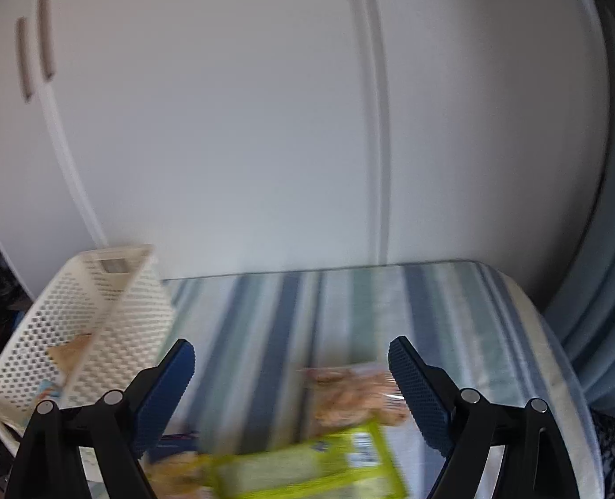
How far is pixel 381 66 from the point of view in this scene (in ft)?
0.75

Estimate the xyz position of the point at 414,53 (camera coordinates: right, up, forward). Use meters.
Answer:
(0.115, 0.208, 0.217)

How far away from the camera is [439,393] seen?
68 millimetres

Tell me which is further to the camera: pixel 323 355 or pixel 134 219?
pixel 134 219

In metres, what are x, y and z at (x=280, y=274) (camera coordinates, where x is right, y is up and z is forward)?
(-0.038, -0.035, 0.375)

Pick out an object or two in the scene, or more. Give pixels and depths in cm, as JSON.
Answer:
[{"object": "striped cloth", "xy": [380, 311], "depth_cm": 30.8}, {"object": "yellow-green packet", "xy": [310, 483], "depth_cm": 13.5}]

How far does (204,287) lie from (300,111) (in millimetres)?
268

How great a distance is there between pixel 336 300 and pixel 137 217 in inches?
11.74

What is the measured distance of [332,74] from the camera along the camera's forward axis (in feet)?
0.78

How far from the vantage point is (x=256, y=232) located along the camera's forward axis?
0.35 metres

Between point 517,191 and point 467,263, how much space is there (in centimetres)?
13.4

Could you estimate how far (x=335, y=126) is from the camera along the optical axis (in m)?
0.27

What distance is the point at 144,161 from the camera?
288 millimetres

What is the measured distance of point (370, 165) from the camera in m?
0.30

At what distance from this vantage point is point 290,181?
0.31 m

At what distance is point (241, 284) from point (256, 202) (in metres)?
0.12

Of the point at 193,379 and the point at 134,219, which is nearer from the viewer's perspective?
the point at 193,379
